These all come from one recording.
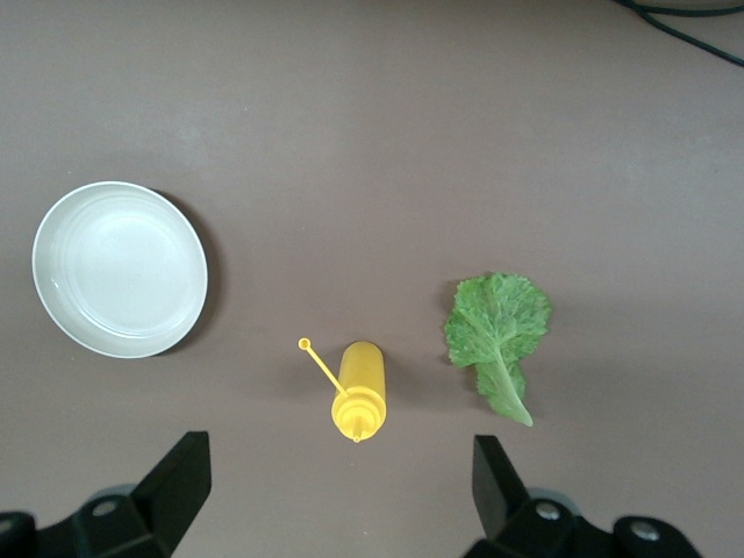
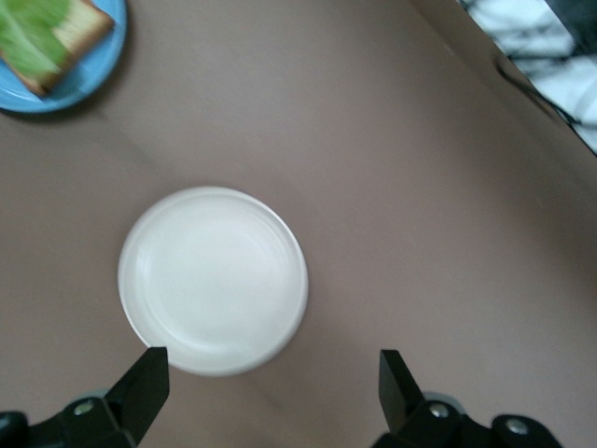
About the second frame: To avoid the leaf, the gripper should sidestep right.
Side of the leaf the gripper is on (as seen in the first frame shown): left
